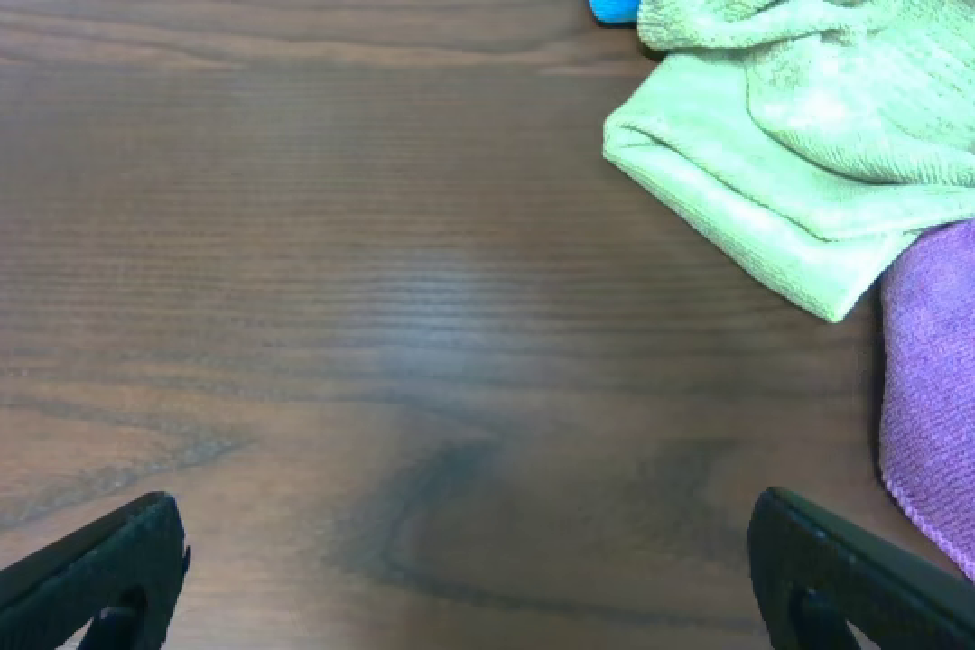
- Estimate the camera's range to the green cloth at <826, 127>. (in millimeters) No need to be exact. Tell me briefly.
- It's about 237 millimeters away.
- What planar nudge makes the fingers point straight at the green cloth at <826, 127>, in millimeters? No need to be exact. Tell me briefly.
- That's 149 millimeters right and 45 millimeters up.
